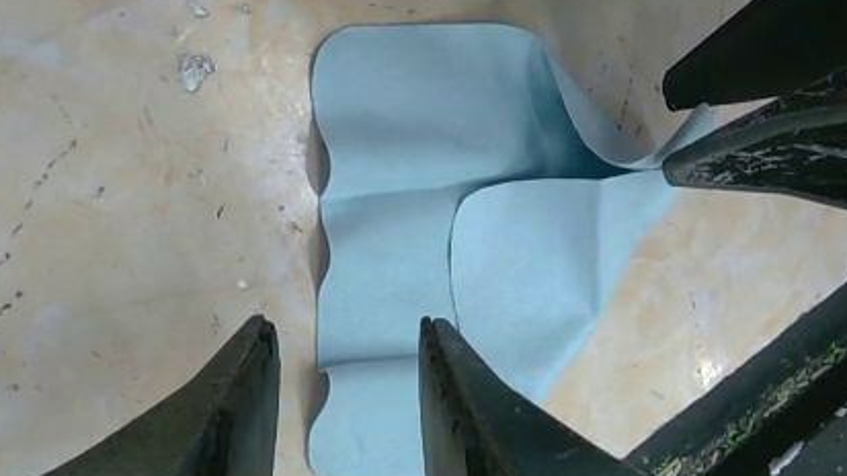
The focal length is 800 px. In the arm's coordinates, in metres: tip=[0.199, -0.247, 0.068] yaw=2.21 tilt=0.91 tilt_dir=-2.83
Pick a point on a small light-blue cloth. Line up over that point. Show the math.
Small light-blue cloth: at (487, 204)
Spot straight below the gripper: (265, 307)
Gap right in the image: about 0.063 m
Gap up in the image: about 0.026 m
Image right, in the arm's axes = (cos(yaw), sin(yaw)) = (cos(2.21), sin(2.21)) = (-0.597, 0.803)
Image up, in the arm's axes = (-sin(yaw), cos(yaw)) = (-0.803, -0.597)
Move = gap right * image right + gap up * image up = 0.063 * (-0.597, 0.803) + 0.026 * (-0.803, -0.597) = (-0.058, 0.035) m
Target = tip + move = (0.199, -0.247) + (-0.058, 0.035) = (0.141, -0.212) m
Length of the move = sqrt((-0.058)^2 + 0.035^2) = 0.068 m
Lined up to begin with (within 0.02 m)? 0.068 >= 0.02, so no
